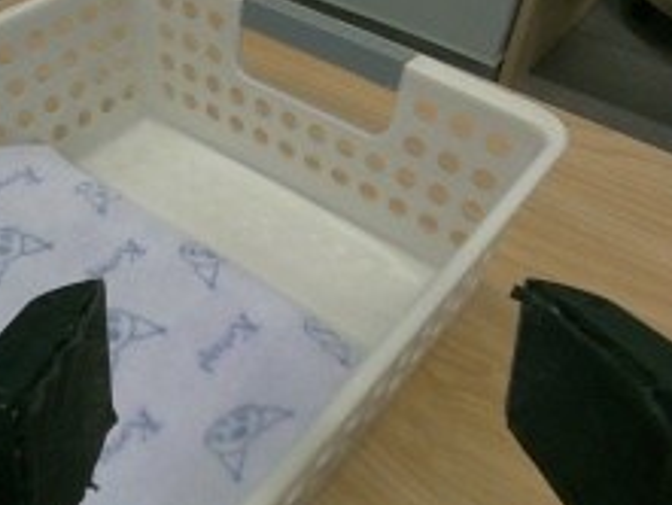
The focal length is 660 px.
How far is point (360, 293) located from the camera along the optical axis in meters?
0.277

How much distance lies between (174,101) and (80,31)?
5.8cm

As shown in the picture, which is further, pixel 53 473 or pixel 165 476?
pixel 165 476

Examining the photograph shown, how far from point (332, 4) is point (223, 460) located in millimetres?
1399

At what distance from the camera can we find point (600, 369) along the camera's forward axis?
0.082 meters

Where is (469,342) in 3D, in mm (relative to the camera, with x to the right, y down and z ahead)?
(52, 36, 268)

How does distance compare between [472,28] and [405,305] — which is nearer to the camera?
[405,305]

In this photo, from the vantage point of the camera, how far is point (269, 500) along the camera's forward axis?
132 millimetres

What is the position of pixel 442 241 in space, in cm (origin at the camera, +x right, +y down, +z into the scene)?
(4.3, -0.4, 28.0)

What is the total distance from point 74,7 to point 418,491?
24.0cm

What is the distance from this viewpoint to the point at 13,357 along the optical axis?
2.87 inches

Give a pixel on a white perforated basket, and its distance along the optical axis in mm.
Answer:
[399,114], 263 mm

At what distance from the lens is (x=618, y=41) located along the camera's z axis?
163.5 centimetres

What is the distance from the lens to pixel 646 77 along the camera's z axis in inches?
60.60

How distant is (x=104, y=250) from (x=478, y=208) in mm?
145

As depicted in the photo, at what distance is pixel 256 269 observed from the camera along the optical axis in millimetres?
280

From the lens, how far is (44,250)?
9.57 inches

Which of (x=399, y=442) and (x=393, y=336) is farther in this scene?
(x=399, y=442)
